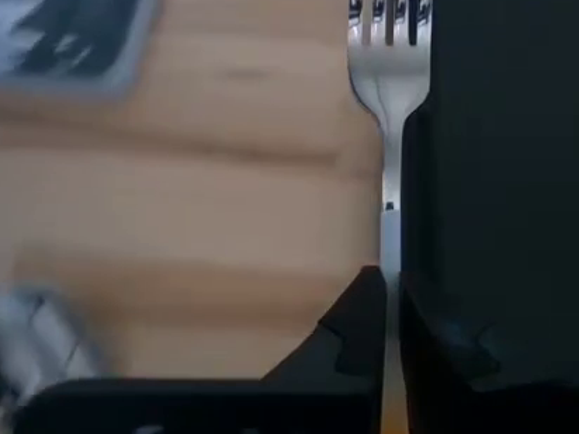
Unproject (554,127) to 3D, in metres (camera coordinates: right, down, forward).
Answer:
(0.119, -0.041, 0.190)

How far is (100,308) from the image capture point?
0.621 ft

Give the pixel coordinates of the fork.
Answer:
[388,41]

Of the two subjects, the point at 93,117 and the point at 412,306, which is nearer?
the point at 412,306

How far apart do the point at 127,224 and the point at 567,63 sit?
21.2 centimetres

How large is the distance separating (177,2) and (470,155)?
164 mm

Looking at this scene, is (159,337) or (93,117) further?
(93,117)

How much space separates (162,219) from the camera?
0.20m

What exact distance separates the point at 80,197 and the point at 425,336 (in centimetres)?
17.5

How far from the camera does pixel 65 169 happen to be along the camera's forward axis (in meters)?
0.21

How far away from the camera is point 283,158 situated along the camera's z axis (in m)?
0.20

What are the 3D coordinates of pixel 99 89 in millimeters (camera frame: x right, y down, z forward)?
(-87, -59, 223)

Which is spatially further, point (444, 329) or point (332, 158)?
point (332, 158)

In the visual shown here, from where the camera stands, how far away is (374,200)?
0.19 m

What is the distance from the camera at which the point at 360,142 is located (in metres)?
0.20

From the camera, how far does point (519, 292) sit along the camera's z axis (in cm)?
16.9

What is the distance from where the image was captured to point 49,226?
204mm

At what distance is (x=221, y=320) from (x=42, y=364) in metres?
0.06
